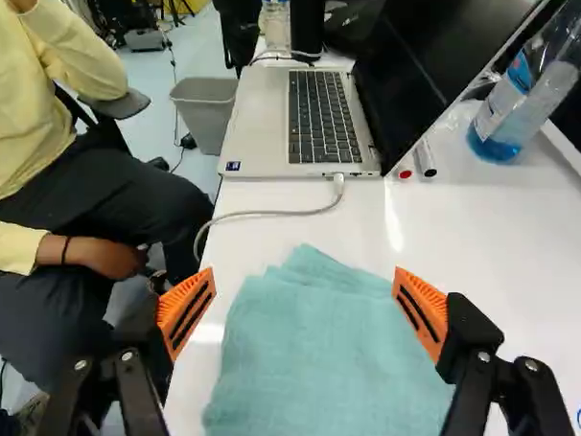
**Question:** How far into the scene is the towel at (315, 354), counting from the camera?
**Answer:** 0.175 metres.

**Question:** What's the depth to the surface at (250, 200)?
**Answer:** 0.295 metres.

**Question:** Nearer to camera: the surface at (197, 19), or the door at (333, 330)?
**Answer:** Not found.

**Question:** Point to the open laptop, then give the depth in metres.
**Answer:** (319, 120), 0.373 metres

